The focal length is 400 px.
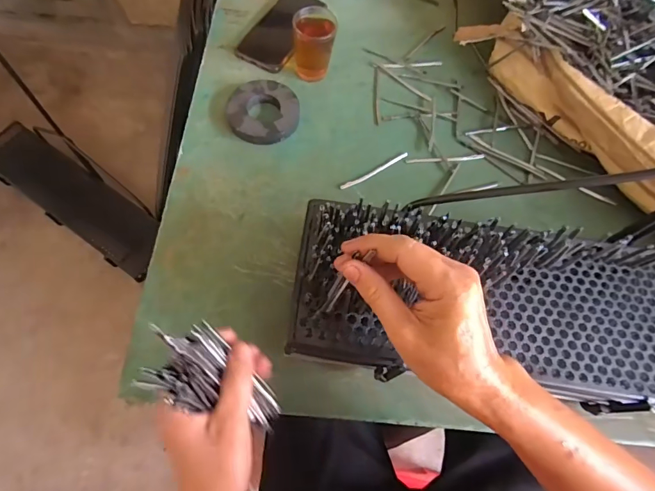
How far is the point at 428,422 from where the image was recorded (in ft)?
1.35

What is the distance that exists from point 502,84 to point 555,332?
38.1 cm

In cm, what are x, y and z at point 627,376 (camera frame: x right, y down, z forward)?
(25.7, 11.2, 37.1)

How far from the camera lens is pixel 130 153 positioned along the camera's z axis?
3.791 feet

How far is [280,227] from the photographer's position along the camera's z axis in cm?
48.2

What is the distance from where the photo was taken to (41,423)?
93.9 centimetres

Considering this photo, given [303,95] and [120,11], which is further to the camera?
[120,11]

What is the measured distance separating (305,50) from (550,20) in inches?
12.39

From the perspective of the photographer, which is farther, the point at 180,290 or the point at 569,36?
the point at 569,36

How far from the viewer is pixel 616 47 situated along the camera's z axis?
0.51 m

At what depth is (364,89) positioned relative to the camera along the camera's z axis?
576 mm

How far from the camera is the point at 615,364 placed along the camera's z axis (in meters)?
0.37

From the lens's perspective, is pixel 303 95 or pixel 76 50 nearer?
pixel 303 95

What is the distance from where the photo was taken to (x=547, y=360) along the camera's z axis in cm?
36.7

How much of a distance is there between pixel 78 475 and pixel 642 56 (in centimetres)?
125.4

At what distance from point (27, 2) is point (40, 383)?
3.750 ft

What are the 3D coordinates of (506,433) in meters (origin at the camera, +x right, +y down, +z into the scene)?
(0.111, 0.116, 0.266)

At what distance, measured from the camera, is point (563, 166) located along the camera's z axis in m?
0.56

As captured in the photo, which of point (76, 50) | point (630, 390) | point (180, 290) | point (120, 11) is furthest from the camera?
point (76, 50)

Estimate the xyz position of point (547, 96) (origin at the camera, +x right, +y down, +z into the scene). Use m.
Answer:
(0.292, -0.201, 0.548)

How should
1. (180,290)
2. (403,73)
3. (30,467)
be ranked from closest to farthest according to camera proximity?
(180,290) < (403,73) < (30,467)

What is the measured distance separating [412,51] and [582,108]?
0.25m

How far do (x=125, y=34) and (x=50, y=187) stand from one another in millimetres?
619
